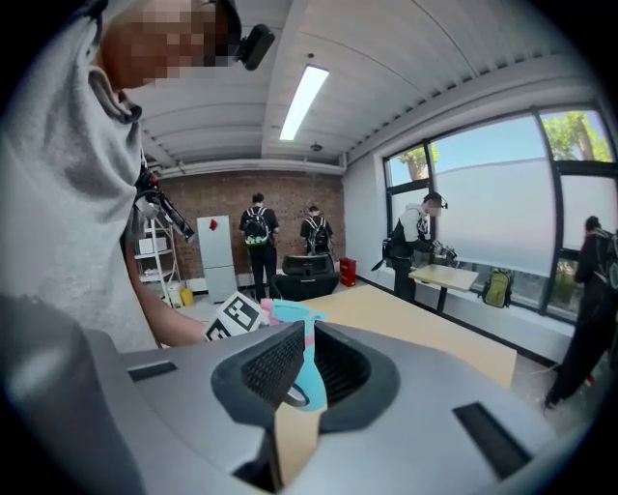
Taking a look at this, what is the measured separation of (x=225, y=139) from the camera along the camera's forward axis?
2.003 metres

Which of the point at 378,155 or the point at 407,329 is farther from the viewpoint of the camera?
the point at 378,155

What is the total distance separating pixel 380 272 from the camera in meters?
2.661

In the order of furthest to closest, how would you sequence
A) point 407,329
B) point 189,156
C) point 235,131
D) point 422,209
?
point 189,156, point 235,131, point 422,209, point 407,329

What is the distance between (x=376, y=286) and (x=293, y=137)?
9.892 feet

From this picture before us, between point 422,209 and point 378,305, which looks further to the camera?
point 422,209

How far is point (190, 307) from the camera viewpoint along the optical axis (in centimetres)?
206.9

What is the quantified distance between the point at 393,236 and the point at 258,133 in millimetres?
2434

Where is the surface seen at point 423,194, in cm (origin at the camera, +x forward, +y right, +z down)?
(190.5, 185.8, -91.2)

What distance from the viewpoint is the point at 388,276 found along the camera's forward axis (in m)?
2.481

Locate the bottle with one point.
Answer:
(307, 363)

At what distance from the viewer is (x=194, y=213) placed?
245.7cm

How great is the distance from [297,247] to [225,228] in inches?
62.50

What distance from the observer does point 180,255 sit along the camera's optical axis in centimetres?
243.6

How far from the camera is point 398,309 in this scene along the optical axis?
2.373 feet

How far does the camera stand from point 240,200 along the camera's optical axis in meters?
2.747

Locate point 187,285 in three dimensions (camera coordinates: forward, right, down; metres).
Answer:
(2.522, -2.537, 0.723)

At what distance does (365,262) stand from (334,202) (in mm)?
1602
